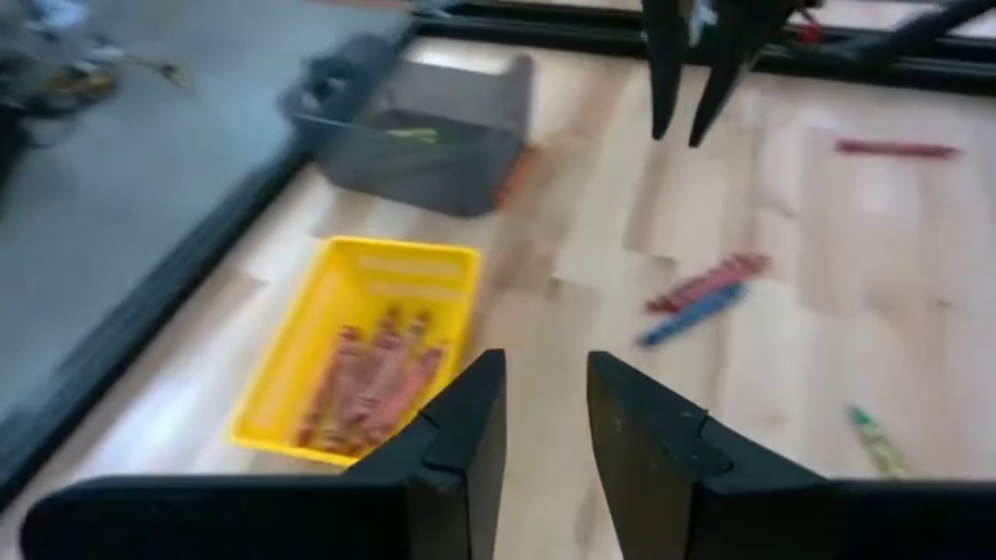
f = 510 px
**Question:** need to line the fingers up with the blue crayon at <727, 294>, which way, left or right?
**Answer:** right

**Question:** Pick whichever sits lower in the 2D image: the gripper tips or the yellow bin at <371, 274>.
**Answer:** the gripper tips

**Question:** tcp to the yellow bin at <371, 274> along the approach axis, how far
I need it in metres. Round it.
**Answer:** 0.25 m

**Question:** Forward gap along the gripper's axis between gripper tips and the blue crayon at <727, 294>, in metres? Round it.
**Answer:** 0.24 m

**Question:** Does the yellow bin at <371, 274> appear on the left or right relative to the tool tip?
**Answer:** left

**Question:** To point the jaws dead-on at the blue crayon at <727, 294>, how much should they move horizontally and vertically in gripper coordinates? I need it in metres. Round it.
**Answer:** right by 0.15 m, down by 0.07 m

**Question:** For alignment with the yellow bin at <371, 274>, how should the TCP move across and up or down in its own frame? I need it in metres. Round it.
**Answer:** left by 0.11 m, down by 0.06 m

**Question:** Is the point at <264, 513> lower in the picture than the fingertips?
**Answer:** yes

